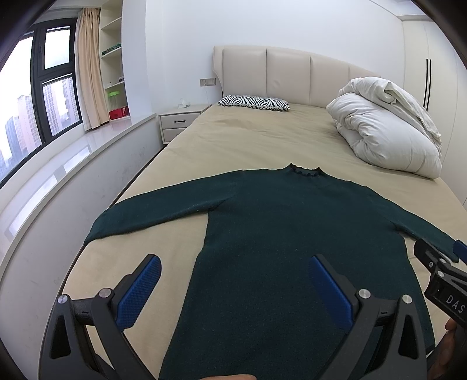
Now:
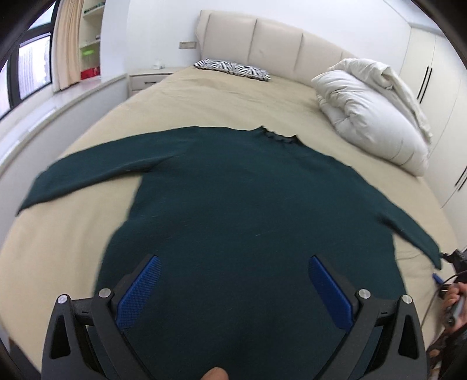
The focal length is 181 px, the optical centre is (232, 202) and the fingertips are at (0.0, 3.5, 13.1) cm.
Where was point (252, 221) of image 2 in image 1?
[291, 241]
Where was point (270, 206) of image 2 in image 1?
[303, 230]
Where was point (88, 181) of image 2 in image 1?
[164, 219]
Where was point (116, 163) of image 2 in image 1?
[185, 205]
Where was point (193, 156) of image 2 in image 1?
[243, 196]
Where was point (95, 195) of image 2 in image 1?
[172, 229]
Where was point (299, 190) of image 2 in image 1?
[324, 215]
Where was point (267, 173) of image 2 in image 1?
[299, 205]
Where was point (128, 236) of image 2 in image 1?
[209, 257]
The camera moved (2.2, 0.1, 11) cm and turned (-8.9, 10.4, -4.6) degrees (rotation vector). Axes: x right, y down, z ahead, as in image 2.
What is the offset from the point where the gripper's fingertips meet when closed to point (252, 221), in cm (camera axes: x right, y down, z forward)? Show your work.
Match in image 1: (291, 241)
Lens distortion: small
Corrected for the turn = (291, 241) rotated by (8.9, -10.4, 4.6) degrees = (253, 214)
Disparity in y = 214 - 221 = -7 px, too small to triangulate
Estimated depth ≈ 23.4 cm
Right of the camera = (x - centre x) * depth / focal length = (252 - 232) * 23.4 / 181 = 2.6 cm
Down from the camera = (y - centre y) * depth / focal length = (221 - 202) * 23.4 / 181 = 2.5 cm
Offset = (right, down, depth) - fingertips = (2.6, 2.5, 23.4) - (0.0, 3.5, 13.1) = (2.6, -1.0, 10.3) cm
Between the fingers? no
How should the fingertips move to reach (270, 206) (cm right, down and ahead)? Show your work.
Match in image 1: (303, 230)
Lens distortion: small
Corrected for the turn = (303, 230) rotated by (8.9, -10.4, 4.6) degrees = (265, 205)
Disparity in x = 265 - 270 = -5 px, too small to triangulate
Estimated depth ≈ 25.8 cm
Right of the camera = (x - centre x) * depth / focal length = (270 - 232) * 25.8 / 181 = 5.4 cm
Down from the camera = (y - centre y) * depth / focal length = (206 - 202) * 25.8 / 181 = 0.6 cm
Offset = (right, down, depth) - fingertips = (5.4, 0.6, 25.8) - (0.0, 3.5, 13.1) = (5.4, -2.9, 12.7) cm
Between the fingers? no
